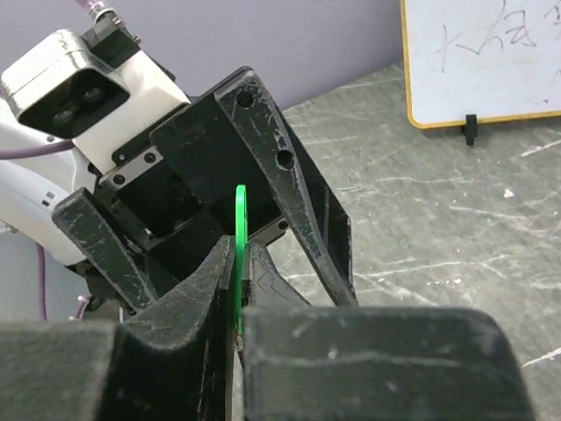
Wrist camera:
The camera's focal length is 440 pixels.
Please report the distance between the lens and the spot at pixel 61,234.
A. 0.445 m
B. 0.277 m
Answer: A. 0.445 m
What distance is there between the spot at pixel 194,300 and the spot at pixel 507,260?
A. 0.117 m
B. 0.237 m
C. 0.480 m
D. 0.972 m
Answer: C. 0.480 m
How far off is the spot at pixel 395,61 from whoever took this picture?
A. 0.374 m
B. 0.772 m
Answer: B. 0.772 m
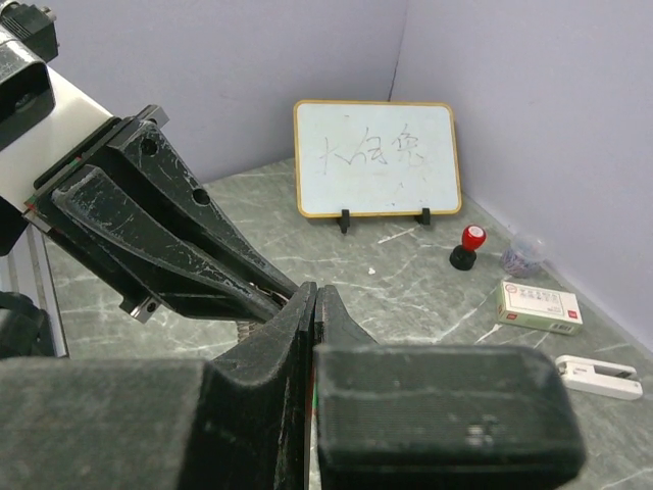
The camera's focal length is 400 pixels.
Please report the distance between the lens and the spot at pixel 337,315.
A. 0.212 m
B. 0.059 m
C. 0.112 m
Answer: C. 0.112 m
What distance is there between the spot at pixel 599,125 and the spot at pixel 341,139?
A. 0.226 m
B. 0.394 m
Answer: B. 0.394 m
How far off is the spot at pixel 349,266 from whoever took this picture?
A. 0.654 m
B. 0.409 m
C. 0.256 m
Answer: A. 0.654 m
